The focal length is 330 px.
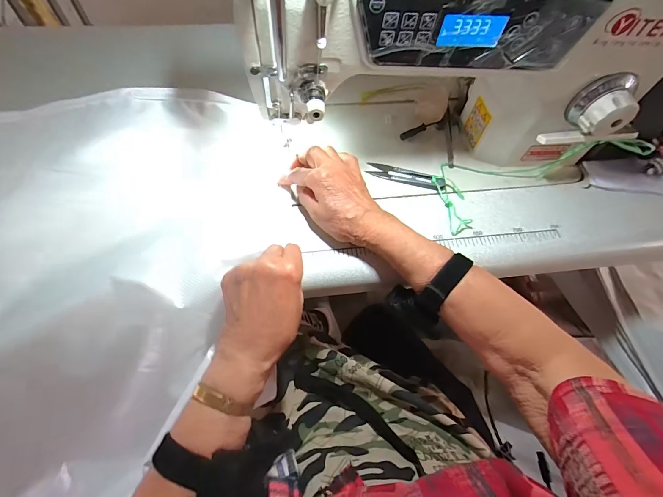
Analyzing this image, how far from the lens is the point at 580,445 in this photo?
0.219m

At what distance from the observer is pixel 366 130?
1.518 ft

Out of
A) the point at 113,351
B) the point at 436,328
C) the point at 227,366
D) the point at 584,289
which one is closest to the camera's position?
the point at 227,366

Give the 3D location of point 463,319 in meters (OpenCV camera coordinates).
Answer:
(0.122, 0.065, 0.305)

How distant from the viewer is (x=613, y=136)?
0.381 m

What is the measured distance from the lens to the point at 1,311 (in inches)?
11.21

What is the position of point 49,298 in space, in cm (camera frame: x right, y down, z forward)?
(-25.6, 4.6, 29.7)

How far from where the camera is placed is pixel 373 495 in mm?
261

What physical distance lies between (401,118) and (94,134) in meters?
0.375

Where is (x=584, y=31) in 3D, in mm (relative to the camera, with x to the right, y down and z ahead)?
(217, -187, 285)

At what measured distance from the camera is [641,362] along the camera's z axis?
1.580 ft

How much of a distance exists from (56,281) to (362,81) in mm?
457

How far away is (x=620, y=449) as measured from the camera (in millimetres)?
201

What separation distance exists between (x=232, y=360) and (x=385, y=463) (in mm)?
193

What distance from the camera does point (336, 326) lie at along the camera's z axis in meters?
0.853

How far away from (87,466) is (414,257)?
0.401 m

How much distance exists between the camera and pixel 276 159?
0.421 m

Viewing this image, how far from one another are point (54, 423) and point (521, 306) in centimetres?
46.6

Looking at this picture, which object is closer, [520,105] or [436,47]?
[436,47]

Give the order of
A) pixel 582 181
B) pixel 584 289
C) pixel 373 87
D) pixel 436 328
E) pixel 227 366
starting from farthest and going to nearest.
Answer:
pixel 584 289 → pixel 373 87 → pixel 582 181 → pixel 436 328 → pixel 227 366

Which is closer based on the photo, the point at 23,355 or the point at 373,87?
the point at 23,355

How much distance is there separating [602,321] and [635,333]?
6.6cm

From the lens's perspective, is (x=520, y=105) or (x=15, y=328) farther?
(x=520, y=105)
